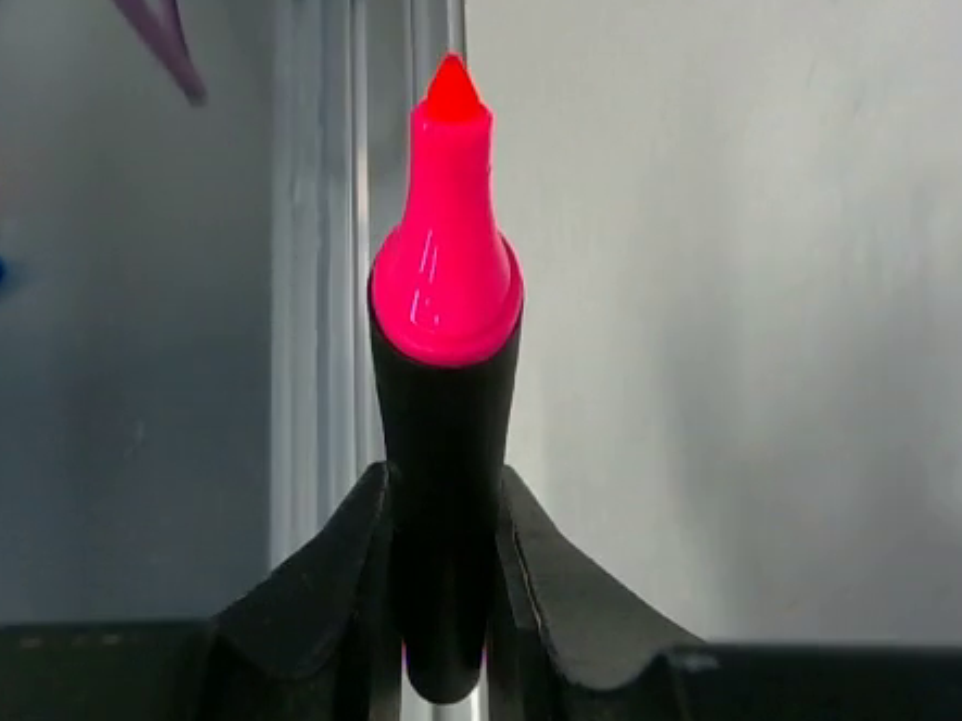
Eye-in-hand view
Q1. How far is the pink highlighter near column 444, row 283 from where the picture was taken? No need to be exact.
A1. Estimated at 0.08 m.

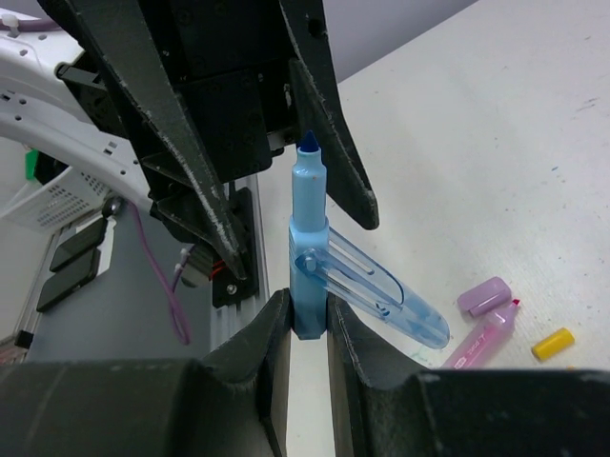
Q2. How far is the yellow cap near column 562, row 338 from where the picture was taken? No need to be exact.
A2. Estimated at 0.29 m.

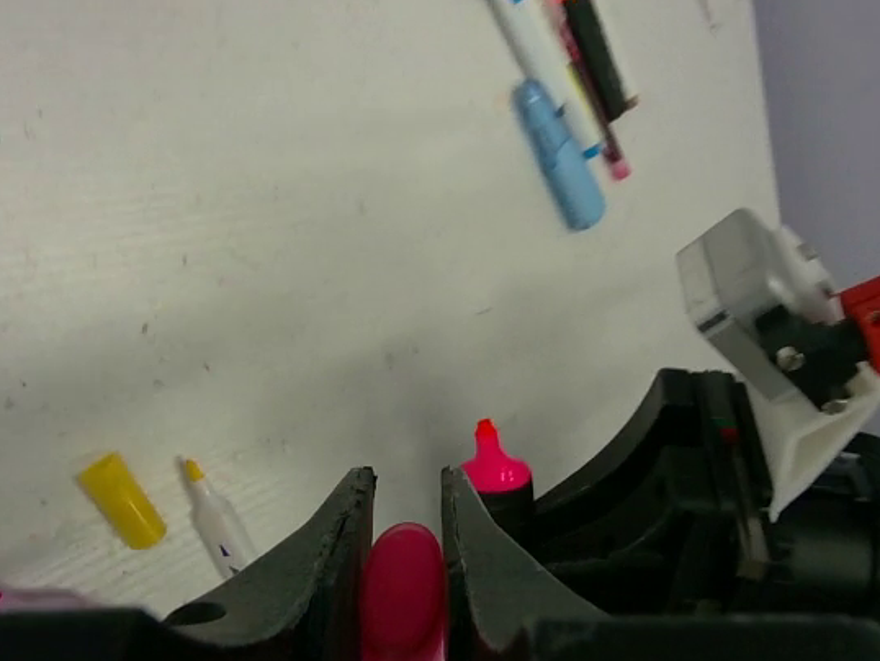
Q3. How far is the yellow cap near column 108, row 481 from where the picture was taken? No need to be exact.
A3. Estimated at 0.20 m.

